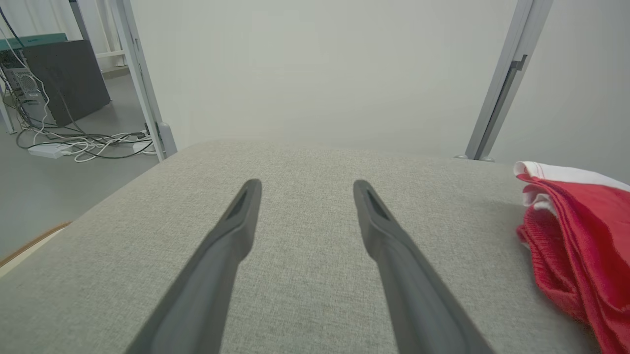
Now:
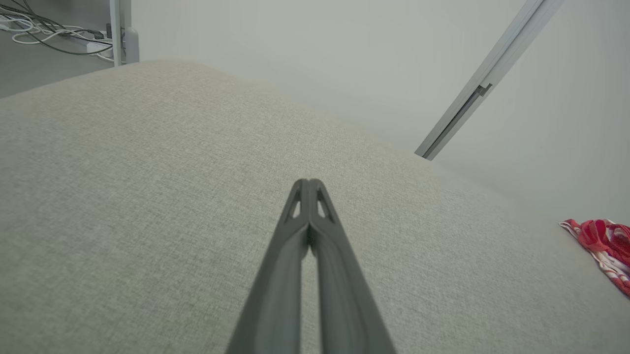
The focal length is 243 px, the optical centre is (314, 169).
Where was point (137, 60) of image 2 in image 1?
[175, 149]
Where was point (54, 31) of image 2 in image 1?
[105, 143]
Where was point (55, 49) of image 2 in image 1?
[109, 158]
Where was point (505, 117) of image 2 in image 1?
[556, 84]
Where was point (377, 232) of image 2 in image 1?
[457, 286]
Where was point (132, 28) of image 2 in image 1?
[163, 123]
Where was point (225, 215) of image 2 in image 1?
[273, 314]
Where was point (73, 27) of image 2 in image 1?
[119, 134]
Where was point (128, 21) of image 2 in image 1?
[159, 118]
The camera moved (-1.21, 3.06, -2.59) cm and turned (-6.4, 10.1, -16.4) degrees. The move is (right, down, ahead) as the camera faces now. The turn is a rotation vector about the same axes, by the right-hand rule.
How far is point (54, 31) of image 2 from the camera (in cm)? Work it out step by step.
Same point in image 1: (105, 143)
Lens distortion: too large to triangulate
Depth by eye ≈ 97.7 cm
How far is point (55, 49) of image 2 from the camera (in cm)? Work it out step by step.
Same point in image 1: (109, 158)
Lens distortion: too large to triangulate
Depth by eye ≈ 92.4 cm
